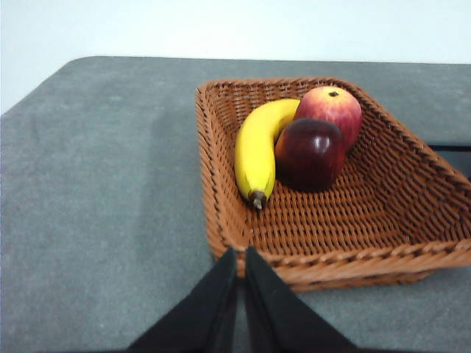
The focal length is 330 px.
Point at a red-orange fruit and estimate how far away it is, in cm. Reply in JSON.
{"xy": [331, 110], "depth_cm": 32.5}
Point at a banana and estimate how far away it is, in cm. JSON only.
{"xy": [257, 147], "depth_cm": 30.9}
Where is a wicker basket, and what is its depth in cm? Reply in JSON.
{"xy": [353, 243], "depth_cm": 26.8}
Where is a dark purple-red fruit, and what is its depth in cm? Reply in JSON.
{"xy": [310, 152], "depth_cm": 28.8}
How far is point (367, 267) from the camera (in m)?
0.18
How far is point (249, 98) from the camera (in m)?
0.41
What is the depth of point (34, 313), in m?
0.22
